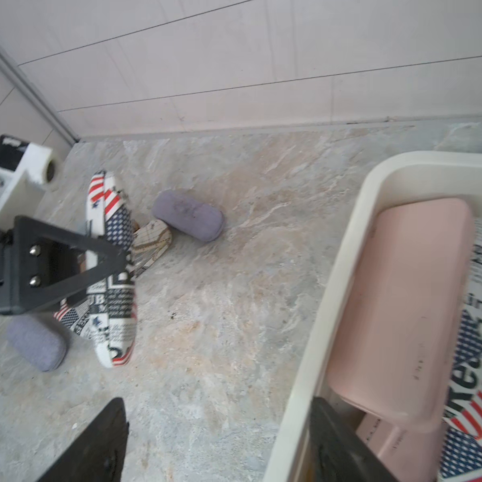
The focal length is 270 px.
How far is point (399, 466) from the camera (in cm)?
22.3
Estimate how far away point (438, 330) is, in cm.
17.3
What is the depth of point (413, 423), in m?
0.166
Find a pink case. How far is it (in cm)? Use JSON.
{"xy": [395, 338], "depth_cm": 18.7}
